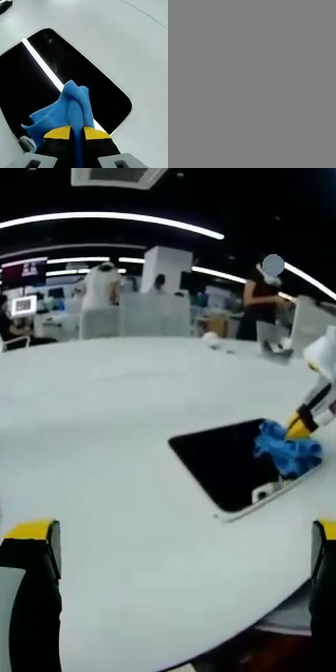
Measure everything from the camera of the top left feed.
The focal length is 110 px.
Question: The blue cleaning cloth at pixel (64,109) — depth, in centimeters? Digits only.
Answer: 12.2

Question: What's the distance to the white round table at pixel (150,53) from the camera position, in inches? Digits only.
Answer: 7.8

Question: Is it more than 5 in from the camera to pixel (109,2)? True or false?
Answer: True

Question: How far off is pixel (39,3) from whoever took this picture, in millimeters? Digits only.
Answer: 280

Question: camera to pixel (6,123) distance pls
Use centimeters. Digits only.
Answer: 12.5

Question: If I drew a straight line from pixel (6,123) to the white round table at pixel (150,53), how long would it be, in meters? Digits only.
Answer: 0.286

